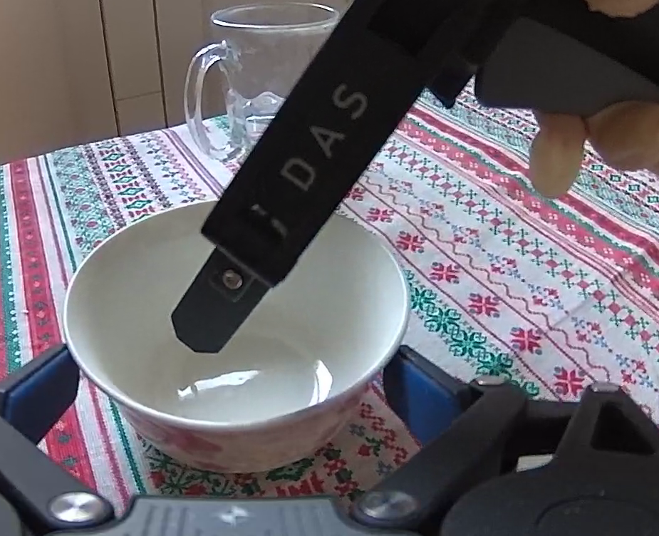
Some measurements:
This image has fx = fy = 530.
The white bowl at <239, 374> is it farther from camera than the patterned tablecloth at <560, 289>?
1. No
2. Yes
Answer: 1
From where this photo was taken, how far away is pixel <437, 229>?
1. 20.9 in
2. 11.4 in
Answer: 2
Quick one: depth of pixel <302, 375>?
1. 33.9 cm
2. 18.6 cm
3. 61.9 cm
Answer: 2
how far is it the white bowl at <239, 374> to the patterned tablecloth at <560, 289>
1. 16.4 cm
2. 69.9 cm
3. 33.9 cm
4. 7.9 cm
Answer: 1
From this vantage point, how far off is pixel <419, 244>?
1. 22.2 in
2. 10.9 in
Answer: 2
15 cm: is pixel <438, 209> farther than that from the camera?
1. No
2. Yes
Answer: 2
